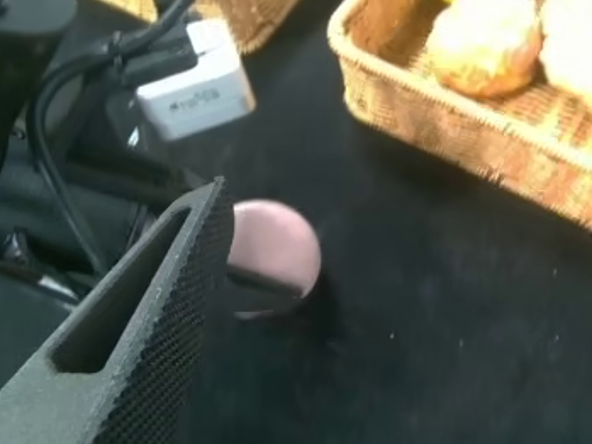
Along the viewing direction, how far away is the pink bar at (x=273, y=249), in millimetres? -> 293 millimeters
Pixel (x=48, y=246) and the pink bar at (x=273, y=249): distance, in millimetres? -> 102 millimeters
How far do you reckon pixel (x=251, y=256) is from pixel (x=474, y=144), in millimetres? -> 151 millimeters
Estimate the camera's range to pixel (x=589, y=73). (Unit: millimetres) -> 310 millimeters
Check whether pixel (x=134, y=197) lies at a greater depth than pixel (x=474, y=144). (yes/no) -> no
What depth does the camera see pixel (x=399, y=387) at, in millimetres? -> 310 millimeters
Please give distance of pixel (x=589, y=73) from pixel (x=399, y=387). (Unit: millimetres) -> 220 millimeters
